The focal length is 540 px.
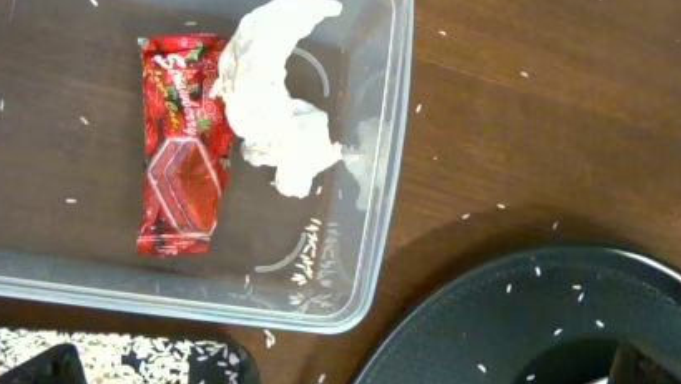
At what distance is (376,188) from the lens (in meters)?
0.260

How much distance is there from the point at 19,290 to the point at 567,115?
359mm

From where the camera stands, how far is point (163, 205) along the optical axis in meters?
0.320

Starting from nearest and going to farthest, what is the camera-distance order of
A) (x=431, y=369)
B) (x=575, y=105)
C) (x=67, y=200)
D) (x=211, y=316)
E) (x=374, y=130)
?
1. (x=211, y=316)
2. (x=374, y=130)
3. (x=67, y=200)
4. (x=431, y=369)
5. (x=575, y=105)

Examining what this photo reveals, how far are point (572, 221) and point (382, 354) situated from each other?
16.9 centimetres

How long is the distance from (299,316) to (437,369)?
14.2 cm

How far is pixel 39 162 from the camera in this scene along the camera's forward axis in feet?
1.048

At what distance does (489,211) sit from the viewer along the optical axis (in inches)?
14.72

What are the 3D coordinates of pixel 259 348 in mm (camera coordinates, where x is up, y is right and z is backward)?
(-96, -49, -333)

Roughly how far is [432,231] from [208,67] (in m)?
0.179

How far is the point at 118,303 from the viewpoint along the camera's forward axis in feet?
0.770

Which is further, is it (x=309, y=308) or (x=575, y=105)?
(x=575, y=105)

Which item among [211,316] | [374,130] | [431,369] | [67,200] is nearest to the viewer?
[211,316]

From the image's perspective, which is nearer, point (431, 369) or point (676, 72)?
point (431, 369)

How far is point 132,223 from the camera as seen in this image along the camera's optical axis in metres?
0.326

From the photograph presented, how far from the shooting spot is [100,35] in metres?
0.333

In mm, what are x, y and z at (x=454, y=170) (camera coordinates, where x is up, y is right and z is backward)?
(15, 79, -372)

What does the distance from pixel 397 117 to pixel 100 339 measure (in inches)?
8.34

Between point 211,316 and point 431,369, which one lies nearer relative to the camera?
point 211,316

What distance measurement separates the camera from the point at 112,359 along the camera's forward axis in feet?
1.027

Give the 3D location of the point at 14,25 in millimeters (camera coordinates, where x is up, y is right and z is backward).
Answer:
(100, -196, -324)

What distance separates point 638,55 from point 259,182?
0.310 metres

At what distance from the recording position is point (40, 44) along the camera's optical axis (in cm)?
32.6
